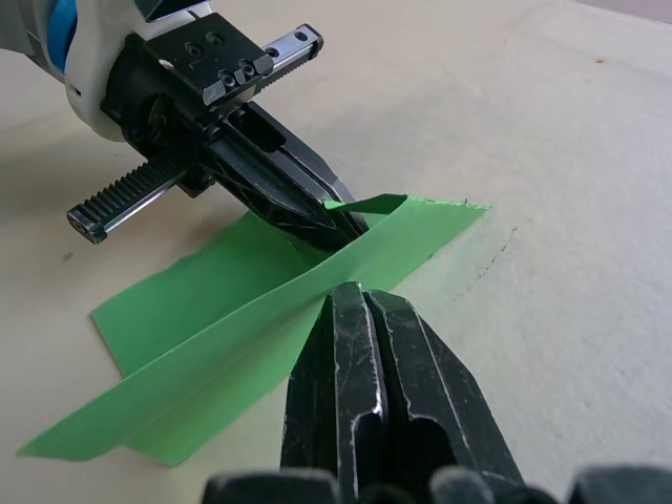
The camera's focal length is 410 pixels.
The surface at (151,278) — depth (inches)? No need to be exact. 7 inches
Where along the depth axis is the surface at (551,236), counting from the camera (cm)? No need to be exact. 16 centimetres
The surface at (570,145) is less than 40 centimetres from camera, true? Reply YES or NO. YES
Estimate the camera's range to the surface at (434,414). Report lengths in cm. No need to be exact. 6 centimetres
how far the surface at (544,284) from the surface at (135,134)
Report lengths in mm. 156 millimetres
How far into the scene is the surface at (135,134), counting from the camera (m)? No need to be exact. 0.14 metres
